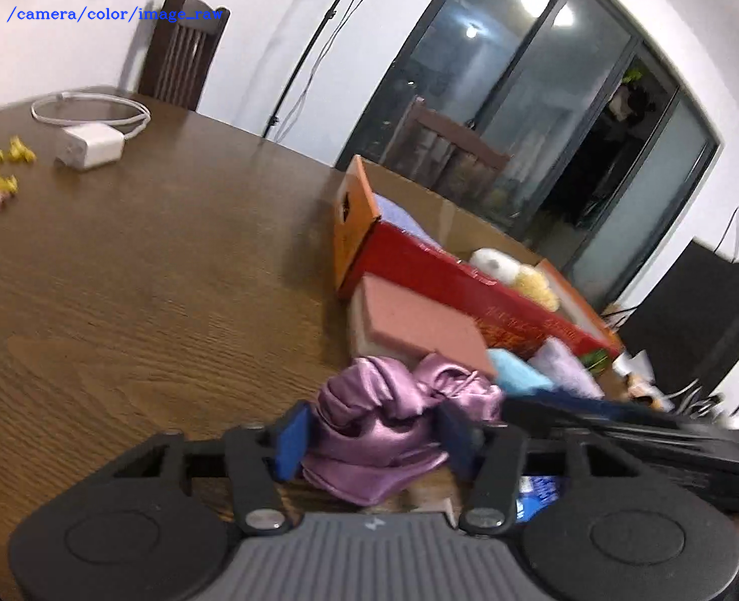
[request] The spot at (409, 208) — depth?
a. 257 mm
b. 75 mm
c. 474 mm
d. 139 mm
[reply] c
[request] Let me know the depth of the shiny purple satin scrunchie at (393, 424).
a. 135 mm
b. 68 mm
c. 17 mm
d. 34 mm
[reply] a
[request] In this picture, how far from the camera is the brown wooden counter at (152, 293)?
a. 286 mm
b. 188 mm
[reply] b
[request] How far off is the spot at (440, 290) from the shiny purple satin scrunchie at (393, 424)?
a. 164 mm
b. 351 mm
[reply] a
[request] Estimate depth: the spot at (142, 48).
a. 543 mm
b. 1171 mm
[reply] a
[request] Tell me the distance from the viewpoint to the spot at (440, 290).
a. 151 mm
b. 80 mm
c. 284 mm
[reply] c
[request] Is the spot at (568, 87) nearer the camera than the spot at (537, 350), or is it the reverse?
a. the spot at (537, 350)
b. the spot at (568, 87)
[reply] a
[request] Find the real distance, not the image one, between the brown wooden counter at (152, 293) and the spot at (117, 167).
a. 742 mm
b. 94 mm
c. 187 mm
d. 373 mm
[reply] c
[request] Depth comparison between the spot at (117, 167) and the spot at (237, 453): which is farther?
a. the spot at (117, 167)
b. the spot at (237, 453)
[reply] a
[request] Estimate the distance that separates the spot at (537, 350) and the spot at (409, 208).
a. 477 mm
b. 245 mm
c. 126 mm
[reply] b
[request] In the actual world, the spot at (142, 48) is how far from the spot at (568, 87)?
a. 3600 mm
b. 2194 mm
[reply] b
